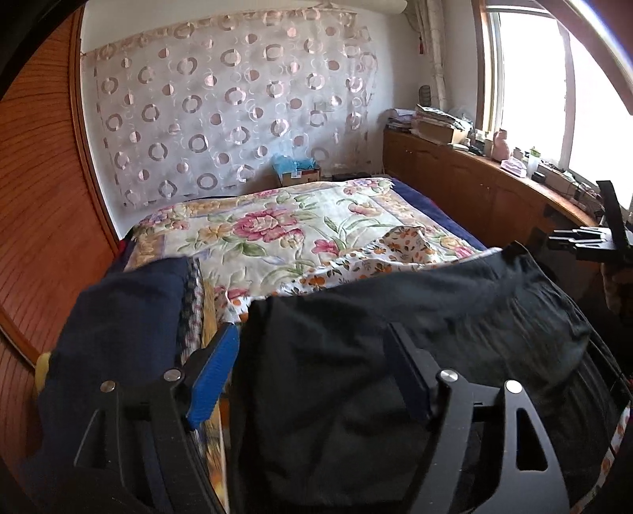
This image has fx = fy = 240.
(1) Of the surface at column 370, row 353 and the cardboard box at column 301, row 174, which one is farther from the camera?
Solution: The cardboard box at column 301, row 174.
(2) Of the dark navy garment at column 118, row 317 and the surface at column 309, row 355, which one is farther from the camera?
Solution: The surface at column 309, row 355.
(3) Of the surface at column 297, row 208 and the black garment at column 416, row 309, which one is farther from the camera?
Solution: The surface at column 297, row 208.
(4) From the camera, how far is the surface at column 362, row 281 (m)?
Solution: Maybe 0.299 m.
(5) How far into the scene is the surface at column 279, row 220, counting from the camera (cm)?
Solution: Somewhere near 102.2 cm.
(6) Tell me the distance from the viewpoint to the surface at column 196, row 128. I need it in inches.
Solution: About 56.1 in.
